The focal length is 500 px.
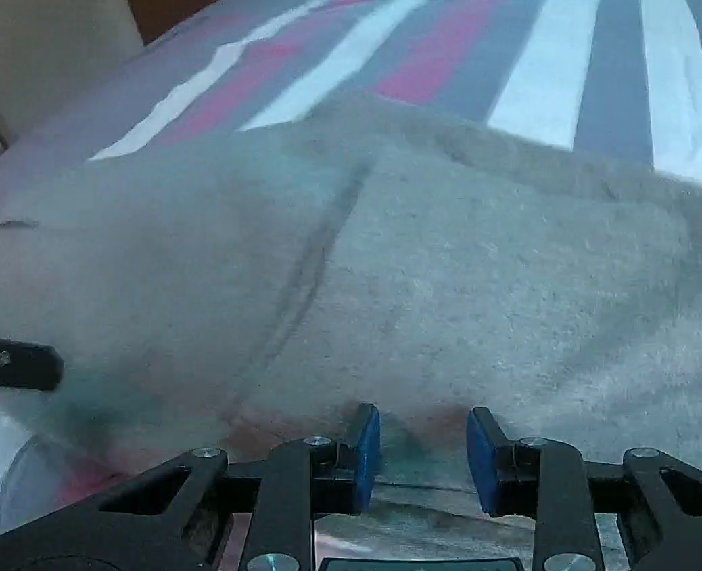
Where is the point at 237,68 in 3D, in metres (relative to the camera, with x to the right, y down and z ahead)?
(-0.142, -0.256, 0.556)

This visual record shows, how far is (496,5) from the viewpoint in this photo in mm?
494

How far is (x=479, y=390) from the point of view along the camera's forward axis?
0.496 ft

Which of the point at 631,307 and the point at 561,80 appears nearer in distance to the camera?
the point at 631,307

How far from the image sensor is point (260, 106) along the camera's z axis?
0.435m

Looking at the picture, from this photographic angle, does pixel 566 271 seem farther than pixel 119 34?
No

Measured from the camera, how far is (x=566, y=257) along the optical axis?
177 millimetres

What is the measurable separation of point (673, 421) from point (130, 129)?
577mm

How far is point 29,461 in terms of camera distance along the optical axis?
20.6 cm

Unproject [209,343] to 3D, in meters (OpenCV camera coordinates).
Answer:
(-0.064, 0.025, 0.222)

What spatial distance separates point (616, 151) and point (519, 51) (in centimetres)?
18.0

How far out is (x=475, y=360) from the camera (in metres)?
0.160

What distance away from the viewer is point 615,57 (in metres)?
0.341

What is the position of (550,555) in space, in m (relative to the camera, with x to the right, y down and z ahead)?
(0.025, 0.036, 0.056)

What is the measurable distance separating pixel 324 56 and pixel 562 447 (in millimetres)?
492

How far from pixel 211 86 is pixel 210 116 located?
0.104 meters

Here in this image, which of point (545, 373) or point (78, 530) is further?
point (545, 373)

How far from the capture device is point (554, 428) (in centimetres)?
13.5

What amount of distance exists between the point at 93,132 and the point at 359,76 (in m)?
0.370

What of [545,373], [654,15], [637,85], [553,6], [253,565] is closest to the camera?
[253,565]

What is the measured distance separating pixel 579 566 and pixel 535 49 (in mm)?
421

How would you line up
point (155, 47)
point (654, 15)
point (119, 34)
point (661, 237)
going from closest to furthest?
point (661, 237) → point (654, 15) → point (155, 47) → point (119, 34)

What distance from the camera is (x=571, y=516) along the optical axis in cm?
6.5
